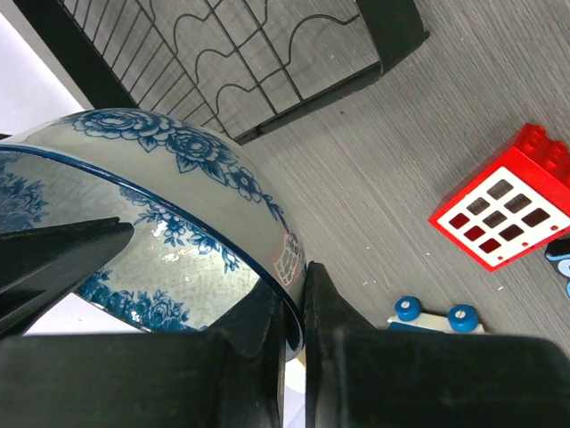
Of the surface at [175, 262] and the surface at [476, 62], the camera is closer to the surface at [175, 262].
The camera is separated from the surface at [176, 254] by 7.3in.
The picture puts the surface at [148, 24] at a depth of 15.8in.
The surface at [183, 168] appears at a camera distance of 3.9in.
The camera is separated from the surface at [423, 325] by 15.9in.
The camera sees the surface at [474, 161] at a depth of 11.0in.
